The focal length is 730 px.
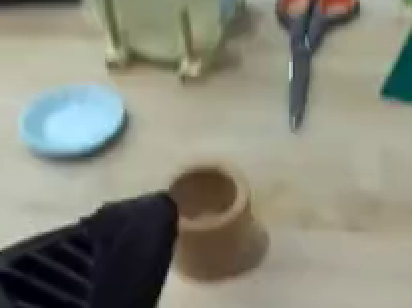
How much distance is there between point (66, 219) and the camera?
0.532 m

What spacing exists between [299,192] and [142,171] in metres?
0.119

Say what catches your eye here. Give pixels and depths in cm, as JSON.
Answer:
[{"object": "container", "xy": [214, 221], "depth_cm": 44.1}]

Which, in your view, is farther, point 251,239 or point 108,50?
point 108,50

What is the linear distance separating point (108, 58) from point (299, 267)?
0.857 feet

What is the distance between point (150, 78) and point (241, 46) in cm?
8.6

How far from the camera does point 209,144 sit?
57.1cm

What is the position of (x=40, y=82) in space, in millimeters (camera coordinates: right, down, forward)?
(-135, -60, 644)

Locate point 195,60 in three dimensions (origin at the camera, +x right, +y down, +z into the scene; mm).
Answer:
(-7, -78, 617)

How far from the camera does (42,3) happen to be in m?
0.728

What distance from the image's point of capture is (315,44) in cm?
63.8

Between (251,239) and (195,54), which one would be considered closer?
(251,239)

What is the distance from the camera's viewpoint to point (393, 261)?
18.65 inches

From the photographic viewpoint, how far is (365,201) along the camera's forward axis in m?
0.513

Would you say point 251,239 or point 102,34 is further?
point 102,34

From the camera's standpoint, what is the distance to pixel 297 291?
1.533ft

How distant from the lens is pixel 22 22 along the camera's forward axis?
0.709m
